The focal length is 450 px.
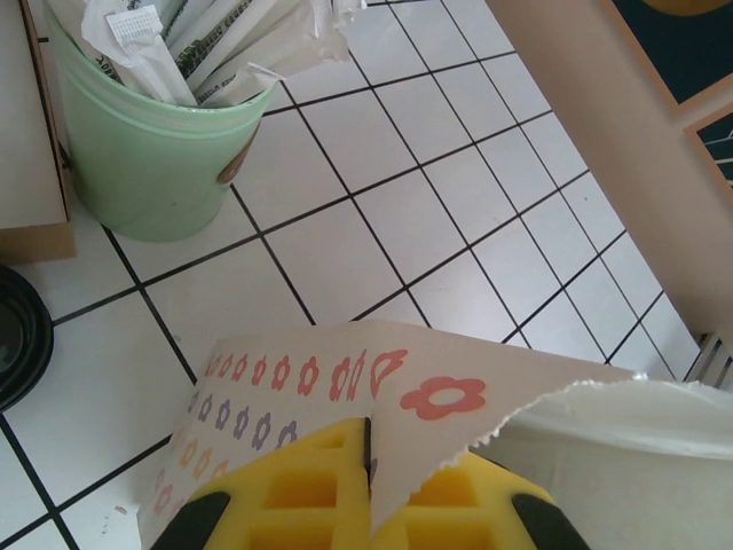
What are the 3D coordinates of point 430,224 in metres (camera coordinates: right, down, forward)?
(0.067, -0.055, 0.462)

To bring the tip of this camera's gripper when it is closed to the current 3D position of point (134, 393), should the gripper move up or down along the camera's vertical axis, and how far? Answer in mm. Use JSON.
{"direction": "down", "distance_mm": 41}

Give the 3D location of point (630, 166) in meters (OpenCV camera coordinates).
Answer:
(0.388, -0.162, 0.656)

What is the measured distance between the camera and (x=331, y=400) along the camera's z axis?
0.384 feet

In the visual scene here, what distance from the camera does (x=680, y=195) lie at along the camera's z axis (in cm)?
62.7

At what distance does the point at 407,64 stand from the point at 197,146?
37.1cm

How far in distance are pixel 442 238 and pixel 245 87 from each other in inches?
12.22

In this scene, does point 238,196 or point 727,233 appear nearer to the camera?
point 238,196

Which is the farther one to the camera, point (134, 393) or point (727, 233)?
point (727, 233)

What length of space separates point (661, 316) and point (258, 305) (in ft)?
1.817

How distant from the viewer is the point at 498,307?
1.545 feet

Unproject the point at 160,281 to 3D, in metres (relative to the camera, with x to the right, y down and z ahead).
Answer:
(-0.145, 0.003, 0.321)

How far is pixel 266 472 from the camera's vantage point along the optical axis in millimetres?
70

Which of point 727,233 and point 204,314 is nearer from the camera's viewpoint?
point 204,314

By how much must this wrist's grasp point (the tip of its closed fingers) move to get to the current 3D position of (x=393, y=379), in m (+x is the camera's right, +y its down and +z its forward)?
(0.005, -0.013, 0.001)

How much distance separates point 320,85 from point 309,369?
37.9 centimetres

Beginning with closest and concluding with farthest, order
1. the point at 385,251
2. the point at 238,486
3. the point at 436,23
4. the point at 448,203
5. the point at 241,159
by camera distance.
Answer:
the point at 238,486 → the point at 241,159 → the point at 385,251 → the point at 448,203 → the point at 436,23

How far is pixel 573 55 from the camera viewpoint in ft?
2.133

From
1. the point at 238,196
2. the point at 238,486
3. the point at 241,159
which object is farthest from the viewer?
the point at 238,196

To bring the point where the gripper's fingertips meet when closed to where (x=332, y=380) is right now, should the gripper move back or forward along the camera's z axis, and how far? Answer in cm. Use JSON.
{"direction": "forward", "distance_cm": 2.9}

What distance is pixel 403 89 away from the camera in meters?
0.506

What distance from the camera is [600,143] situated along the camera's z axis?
2.201 ft

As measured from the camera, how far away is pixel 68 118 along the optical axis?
0.240m

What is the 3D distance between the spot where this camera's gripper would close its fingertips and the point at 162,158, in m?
0.199

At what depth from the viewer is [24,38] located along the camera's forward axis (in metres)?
0.301

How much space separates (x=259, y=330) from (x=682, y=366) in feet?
1.866
